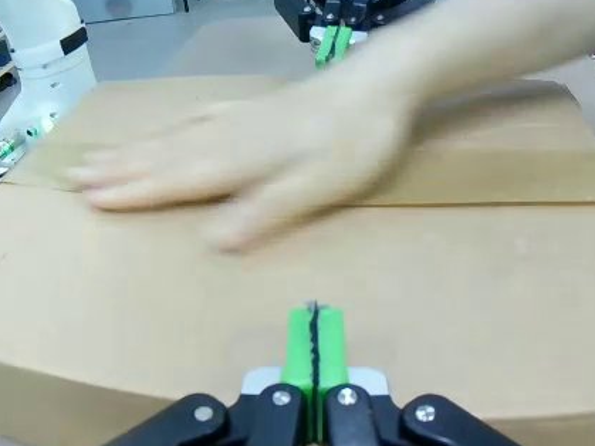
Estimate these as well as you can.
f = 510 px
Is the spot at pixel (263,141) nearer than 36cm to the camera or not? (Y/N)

Y

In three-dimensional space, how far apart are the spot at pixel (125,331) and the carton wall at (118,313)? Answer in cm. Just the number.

1.0

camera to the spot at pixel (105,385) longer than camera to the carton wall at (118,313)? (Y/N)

N

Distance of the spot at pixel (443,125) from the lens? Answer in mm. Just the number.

286

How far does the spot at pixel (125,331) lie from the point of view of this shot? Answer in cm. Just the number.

18.2

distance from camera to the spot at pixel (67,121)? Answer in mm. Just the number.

314

